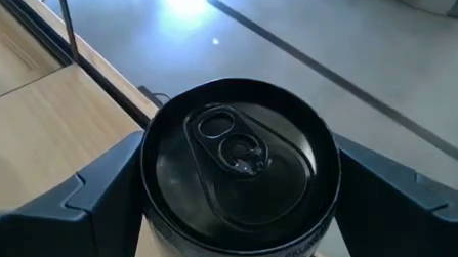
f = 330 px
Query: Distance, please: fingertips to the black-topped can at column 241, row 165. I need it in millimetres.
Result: 28
